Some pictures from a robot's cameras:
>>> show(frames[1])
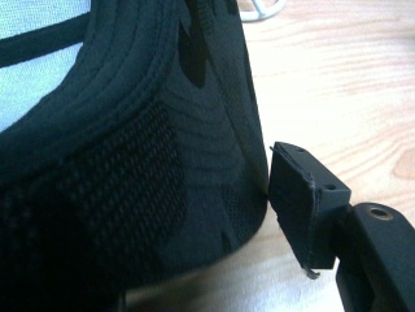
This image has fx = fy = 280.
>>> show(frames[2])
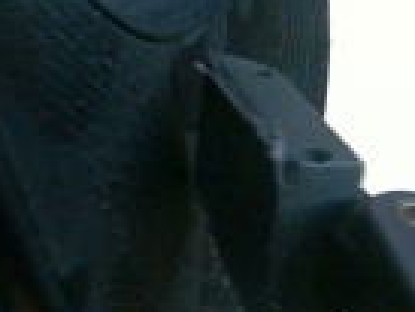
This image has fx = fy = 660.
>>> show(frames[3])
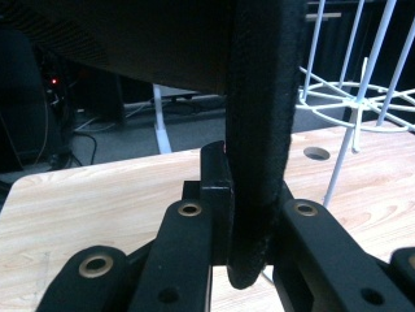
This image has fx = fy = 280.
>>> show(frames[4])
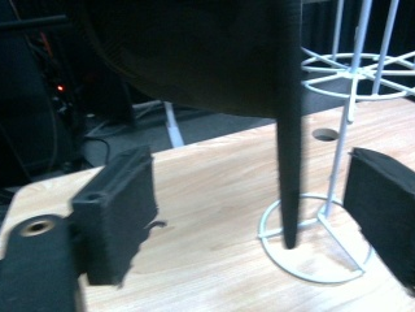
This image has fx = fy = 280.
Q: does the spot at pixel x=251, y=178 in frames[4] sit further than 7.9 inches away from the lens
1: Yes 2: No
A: 1
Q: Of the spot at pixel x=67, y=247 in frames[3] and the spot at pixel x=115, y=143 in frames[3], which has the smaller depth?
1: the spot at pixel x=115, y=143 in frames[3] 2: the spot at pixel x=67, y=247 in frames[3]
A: 2
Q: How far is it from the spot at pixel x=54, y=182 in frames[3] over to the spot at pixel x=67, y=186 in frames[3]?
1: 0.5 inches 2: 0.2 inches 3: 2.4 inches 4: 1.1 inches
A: 4
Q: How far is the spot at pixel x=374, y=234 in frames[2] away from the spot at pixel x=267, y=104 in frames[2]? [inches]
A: 0.9 inches
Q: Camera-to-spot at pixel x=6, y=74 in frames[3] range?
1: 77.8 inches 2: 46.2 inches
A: 2
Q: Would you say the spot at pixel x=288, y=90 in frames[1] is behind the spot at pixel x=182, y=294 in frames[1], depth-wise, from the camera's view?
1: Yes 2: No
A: 1
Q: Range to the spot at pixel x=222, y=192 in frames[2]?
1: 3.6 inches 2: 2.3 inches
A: 1
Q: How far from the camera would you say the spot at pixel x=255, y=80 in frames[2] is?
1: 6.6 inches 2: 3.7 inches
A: 2
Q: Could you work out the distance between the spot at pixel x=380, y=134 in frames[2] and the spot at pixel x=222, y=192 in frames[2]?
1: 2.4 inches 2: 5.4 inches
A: 2
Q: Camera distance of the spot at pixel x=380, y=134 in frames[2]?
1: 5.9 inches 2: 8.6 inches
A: 2
